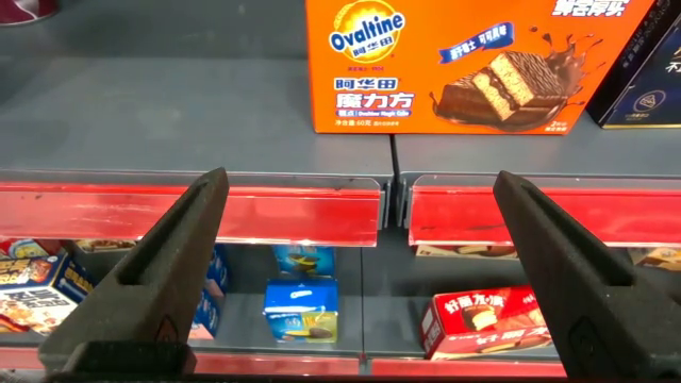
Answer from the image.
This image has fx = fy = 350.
**Question:** please estimate depth for the spot at (561,272)
**Answer:** The depth is 8.7 cm.

**Question:** Using depth, how far is the spot at (18,297) from the spot at (648,115)?
**Answer:** Somewhere around 69.0 cm.

**Question:** Where in the image do you see an orange box, and how far from the camera (in centimeters)?
**Answer:** (458,64), 19.6 cm

